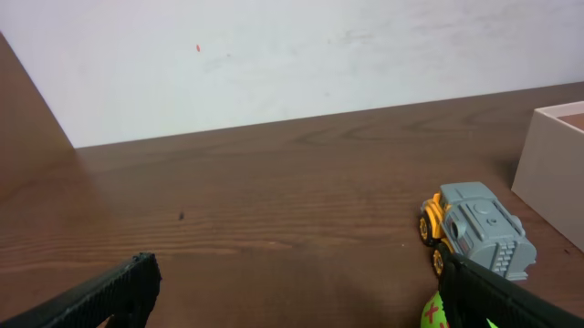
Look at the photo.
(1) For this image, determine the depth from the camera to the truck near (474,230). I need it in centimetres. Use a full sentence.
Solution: In camera coordinates, the truck near (474,230) has a depth of 22.0 cm.
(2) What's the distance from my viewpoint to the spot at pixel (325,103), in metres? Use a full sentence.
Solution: Measured from the camera, the spot at pixel (325,103) is 0.587 m away.
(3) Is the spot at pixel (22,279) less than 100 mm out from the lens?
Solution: no
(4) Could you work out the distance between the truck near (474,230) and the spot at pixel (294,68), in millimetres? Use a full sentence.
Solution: The truck near (474,230) and the spot at pixel (294,68) sit about 424 mm from each other.
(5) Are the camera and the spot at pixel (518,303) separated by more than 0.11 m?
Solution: no
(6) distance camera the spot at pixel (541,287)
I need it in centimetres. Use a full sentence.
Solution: The camera sees the spot at pixel (541,287) at a depth of 24.3 cm.
